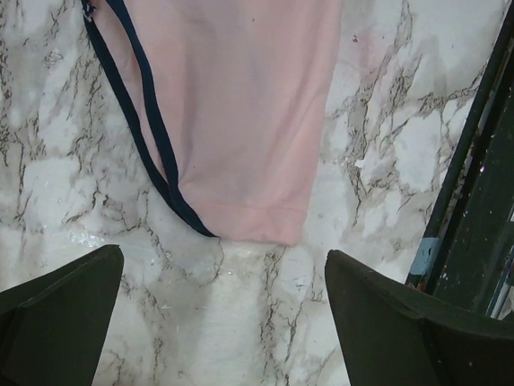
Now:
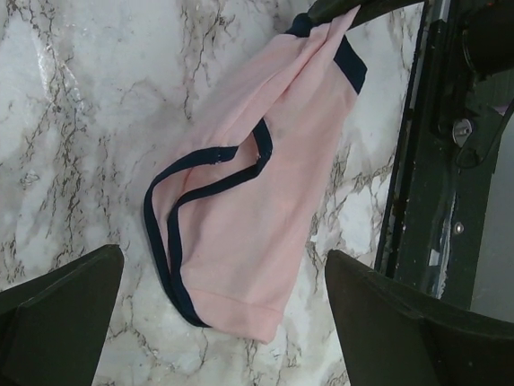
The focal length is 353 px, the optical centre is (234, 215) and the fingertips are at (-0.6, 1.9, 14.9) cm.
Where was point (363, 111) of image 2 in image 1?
[446, 14]
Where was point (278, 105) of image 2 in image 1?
out of view
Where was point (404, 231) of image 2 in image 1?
[481, 173]
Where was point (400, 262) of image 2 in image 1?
[470, 210]
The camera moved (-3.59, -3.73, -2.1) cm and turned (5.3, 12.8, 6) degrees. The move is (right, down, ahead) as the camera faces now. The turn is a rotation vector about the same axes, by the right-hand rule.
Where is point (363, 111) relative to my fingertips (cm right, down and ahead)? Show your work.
Same point in image 1: (446, 14)
Lens distortion: small
Corrected for the turn = (446, 14) rotated by (-5.3, -12.8, -6) degrees = (326, 57)
Shift in y = 57 − 111 = -54 px
Pixels from centre = 57 − 215 = -158 px
Depth = (focal length × move down − pixels from centre × move ahead) ÷ shift = (353 × (-3.73) − (-158) × (-2.1)) ÷ (-54) = (-1316.69 − 331.8) ÷ (-54) = -1648.49 ÷ (-54) = 30.5 cm
Right of the camera = (x − centre x) × depth ÷ focal length = (363 − 234) × 30.5 ÷ 353 = 11.1 cm
Down from the camera = (y − centre y) × depth ÷ focal length = (111 − 215) × 30.5 ÷ 353 = -9.0 cm
From the fingertips = (right, down, depth) − fingertips = (11.1, -9.0, 30.5) − (-0.6, 1.9, 14.9) = (11.7, -10.9, 15.6) cm
Would the fingertips close on that exact spot? no
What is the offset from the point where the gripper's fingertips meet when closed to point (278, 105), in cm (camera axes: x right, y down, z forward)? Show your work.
Same point in image 1: out of view, so can't triangulate
Estimated depth ≈ 18.7 cm
Right of the camera = (x − centre x) × depth ÷ focal length = (278 − 234) × 18.7 ÷ 353 = 2.3 cm
Down from the camera = (y − centre y) × depth ÷ focal length = (105 − 215) × 18.7 ÷ 353 = -5.8 cm
From the fingertips = (right, down, depth) − fingertips = (2.3, -5.8, 18.7) − (-0.6, 1.9, 14.9) = (2.9, -7.7, 3.8) cm
Would the fingertips close on that exact spot? no
